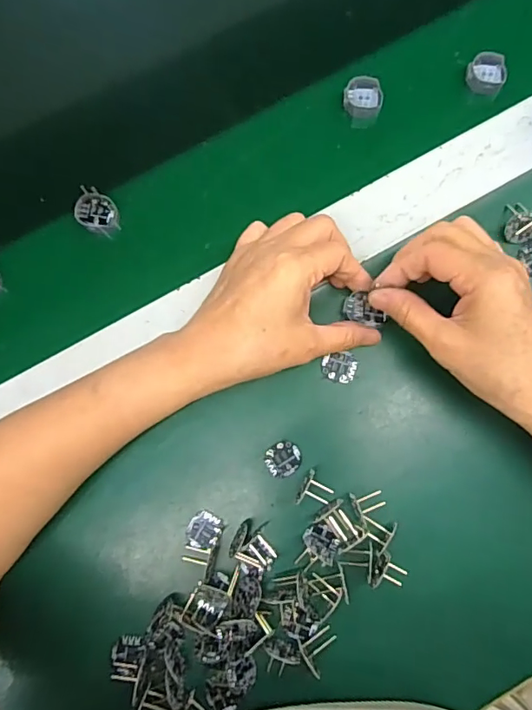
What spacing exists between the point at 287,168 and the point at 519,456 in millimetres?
273

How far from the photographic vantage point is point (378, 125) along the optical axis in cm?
39.5

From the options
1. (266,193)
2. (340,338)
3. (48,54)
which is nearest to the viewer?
(340,338)

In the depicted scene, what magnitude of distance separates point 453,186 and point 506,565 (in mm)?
268

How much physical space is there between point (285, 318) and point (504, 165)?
0.211m

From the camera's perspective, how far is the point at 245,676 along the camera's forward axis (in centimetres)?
31.2

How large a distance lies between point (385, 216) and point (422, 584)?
0.848ft

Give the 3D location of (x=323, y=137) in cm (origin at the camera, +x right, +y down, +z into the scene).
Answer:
(4.7, -17.1, 39.4)

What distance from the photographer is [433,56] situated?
0.384 metres

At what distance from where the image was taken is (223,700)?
31.9 cm

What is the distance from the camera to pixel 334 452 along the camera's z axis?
0.341 metres

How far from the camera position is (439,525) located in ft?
1.086

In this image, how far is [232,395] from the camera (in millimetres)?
347

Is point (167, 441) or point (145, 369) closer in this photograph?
point (145, 369)

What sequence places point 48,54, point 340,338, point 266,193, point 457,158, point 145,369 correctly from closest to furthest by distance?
1. point 145,369
2. point 340,338
3. point 457,158
4. point 266,193
5. point 48,54

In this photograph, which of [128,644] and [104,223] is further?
[104,223]

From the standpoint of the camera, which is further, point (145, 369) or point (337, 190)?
point (337, 190)

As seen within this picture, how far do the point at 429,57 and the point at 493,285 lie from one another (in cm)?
22.8

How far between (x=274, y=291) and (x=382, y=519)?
0.173 metres

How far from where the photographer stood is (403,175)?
1.199 feet

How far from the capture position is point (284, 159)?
1.291 feet

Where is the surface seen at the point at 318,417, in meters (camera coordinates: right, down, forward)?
(0.037, 0.043, 0.343)

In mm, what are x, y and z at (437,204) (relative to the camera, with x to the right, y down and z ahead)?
(127, -109, 358)
